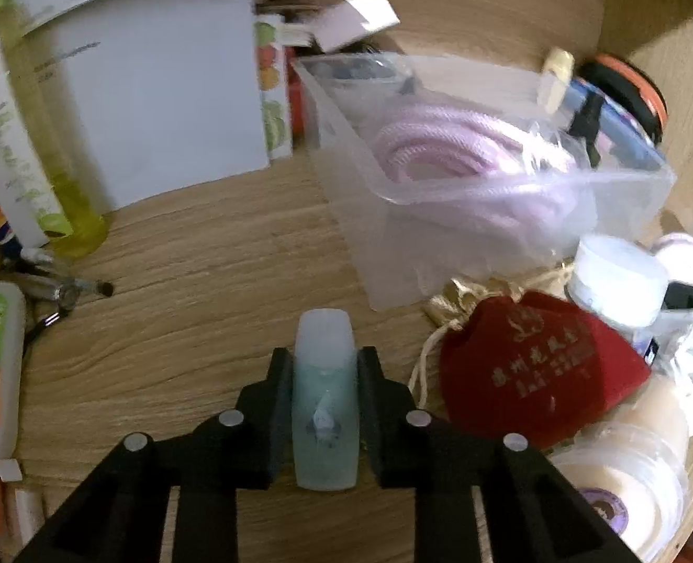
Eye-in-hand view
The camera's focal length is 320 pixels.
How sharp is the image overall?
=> Slightly soft and grainy
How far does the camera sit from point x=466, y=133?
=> 12.2 centimetres
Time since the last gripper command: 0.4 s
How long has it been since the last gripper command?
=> 0.4 s
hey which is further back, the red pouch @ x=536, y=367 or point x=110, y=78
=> point x=110, y=78
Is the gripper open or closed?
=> The gripper is partly closed, with its jaws on either side of a small pale object.
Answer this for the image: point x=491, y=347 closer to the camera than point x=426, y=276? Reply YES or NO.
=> YES
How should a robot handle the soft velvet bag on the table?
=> Grip it gently around the middle
